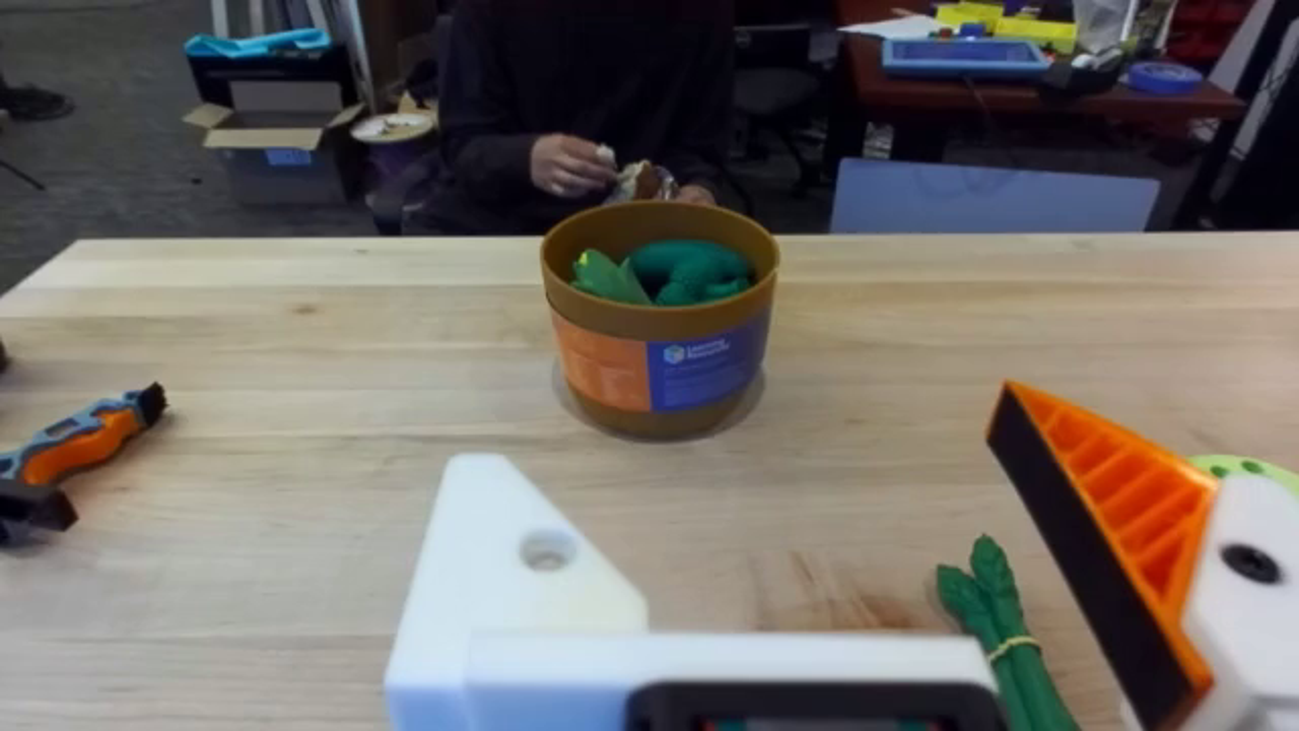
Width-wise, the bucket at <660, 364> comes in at 0.120 m.
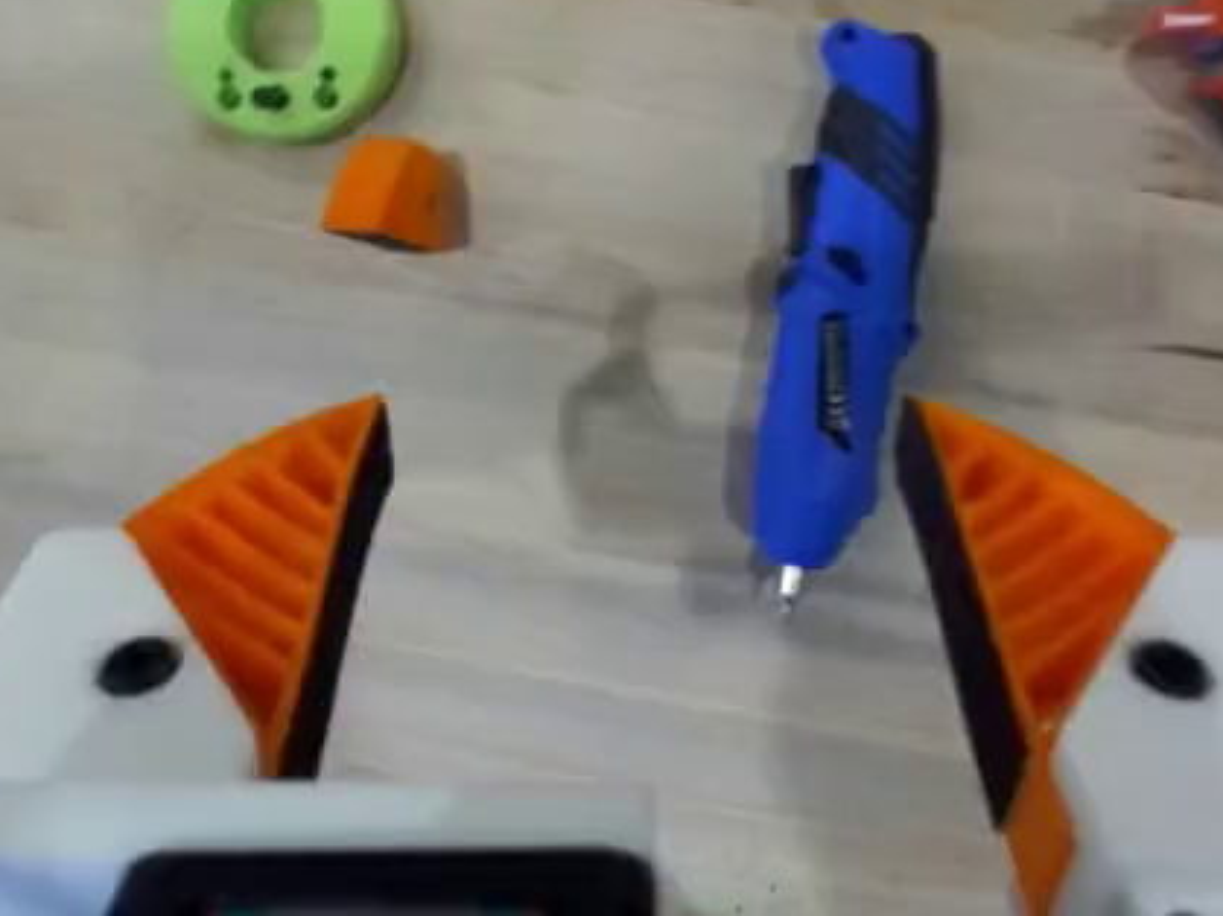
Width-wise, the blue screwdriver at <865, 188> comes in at 0.050 m.
